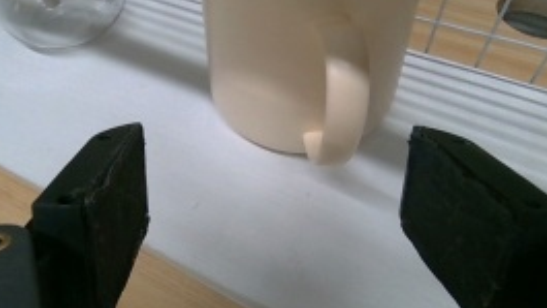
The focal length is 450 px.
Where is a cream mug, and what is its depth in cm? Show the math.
Location: (283, 50)
Edge pixels: (207, 28), (409, 28)
Span in the image = 409 - 207 = 202 px
Physical span ≈ 7.2 cm
Depth = focal length * physical span / span in the image = 450 * 7.2 / 202 = 16.0 cm
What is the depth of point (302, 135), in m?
0.179
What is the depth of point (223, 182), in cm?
18.9
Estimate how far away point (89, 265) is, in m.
0.072
